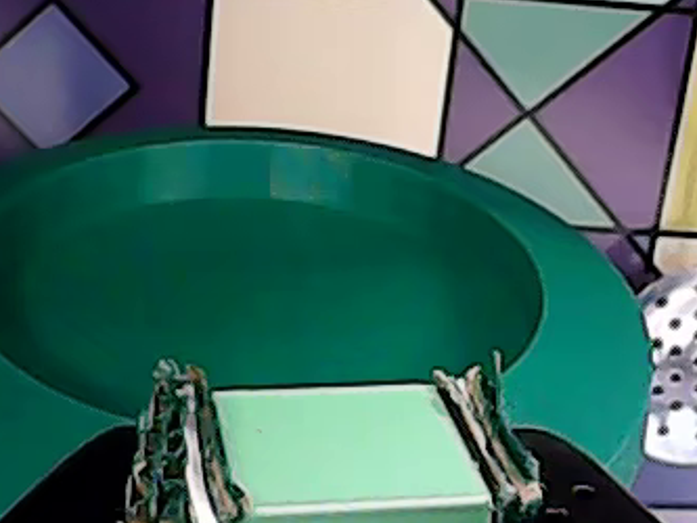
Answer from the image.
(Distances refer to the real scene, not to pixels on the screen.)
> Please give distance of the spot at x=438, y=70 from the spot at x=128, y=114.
7.4 cm
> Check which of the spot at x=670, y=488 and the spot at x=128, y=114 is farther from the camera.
The spot at x=670, y=488
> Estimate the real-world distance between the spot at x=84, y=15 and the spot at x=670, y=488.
20.7 cm
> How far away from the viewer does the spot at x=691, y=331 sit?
33.8 cm
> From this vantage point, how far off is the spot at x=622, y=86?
33.2 cm
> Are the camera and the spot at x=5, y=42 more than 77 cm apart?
No
